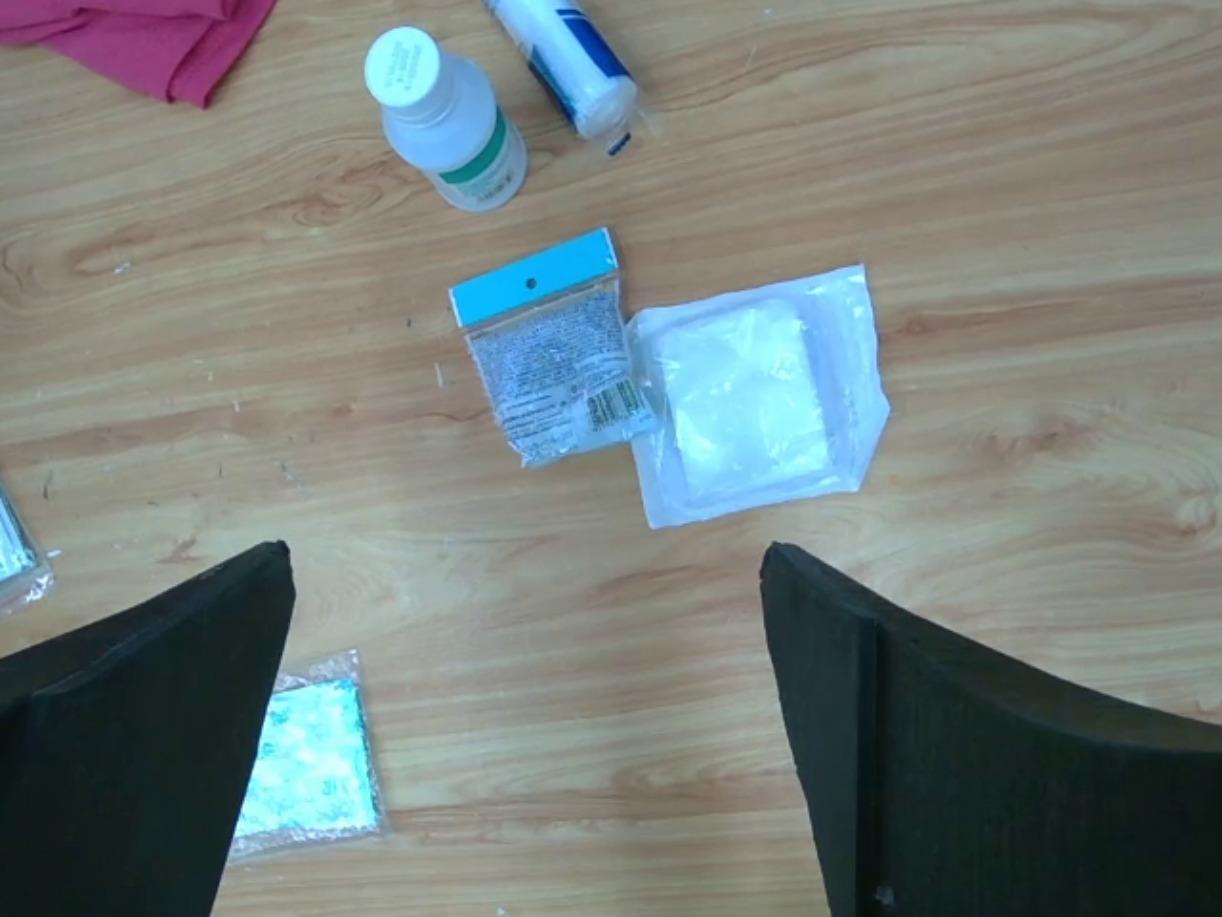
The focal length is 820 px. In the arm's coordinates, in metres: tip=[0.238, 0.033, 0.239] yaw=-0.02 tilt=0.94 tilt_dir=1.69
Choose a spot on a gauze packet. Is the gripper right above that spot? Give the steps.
Gauze packet: pixel (749, 394)
Where the gripper would land: (636, 529)
Gap right in the picture ≈ 0.049 m
Gap up in the picture ≈ 0.056 m
Picture right, in the arm's axes = (cos(yaw), sin(yaw)) = (cos(-0.02), sin(-0.02)) = (1.000, -0.020)
Picture up, in the arm's axes = (-sin(yaw), cos(yaw)) = (0.020, 1.000)
Move = gap right × picture right + gap up × picture up = 0.049 × (1.000, -0.020) + 0.056 × (0.020, 1.000) = (0.050, 0.055) m
Goal = tip + move = (0.238, 0.033) + (0.050, 0.055) = (0.288, 0.088) m
Length of the move = √(0.050² + 0.055²) = 0.074 m
Lined up (within 0.02 m)? 0.074 ≥ 0.02, so no
